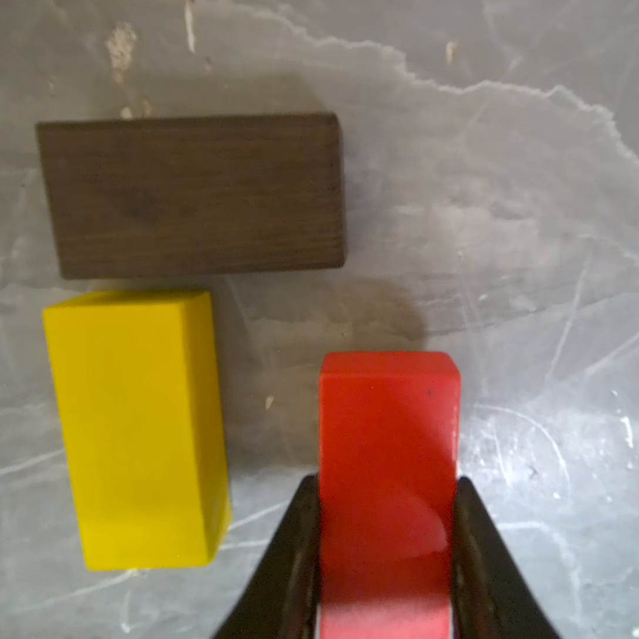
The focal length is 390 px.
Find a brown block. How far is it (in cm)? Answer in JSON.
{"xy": [174, 198], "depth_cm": 8.0}
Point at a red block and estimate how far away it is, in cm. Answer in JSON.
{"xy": [389, 396], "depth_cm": 8.0}
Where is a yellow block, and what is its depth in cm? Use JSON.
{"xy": [131, 344], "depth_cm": 8.4}
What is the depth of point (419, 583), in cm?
8.5
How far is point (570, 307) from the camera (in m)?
0.100
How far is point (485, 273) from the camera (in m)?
0.098
